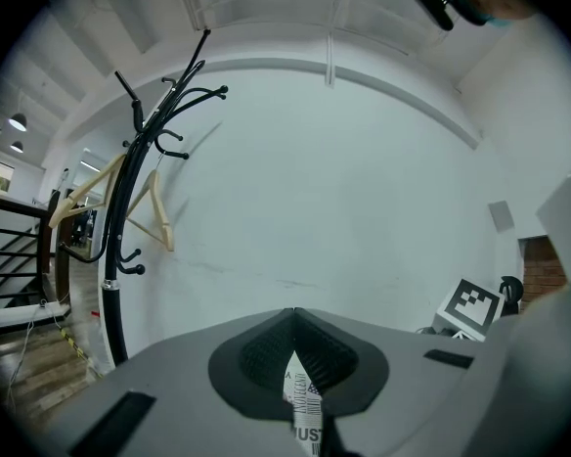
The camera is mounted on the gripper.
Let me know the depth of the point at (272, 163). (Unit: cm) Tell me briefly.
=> Roughly 51.0 cm from the viewpoint.
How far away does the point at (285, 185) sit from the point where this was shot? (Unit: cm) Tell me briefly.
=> Approximately 49.4 cm.
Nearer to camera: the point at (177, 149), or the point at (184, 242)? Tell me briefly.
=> Looks like the point at (184, 242).
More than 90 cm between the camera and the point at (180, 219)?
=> no
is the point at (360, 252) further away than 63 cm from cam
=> no
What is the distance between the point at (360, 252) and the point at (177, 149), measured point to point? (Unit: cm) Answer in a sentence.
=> They're about 85.3 cm apart.
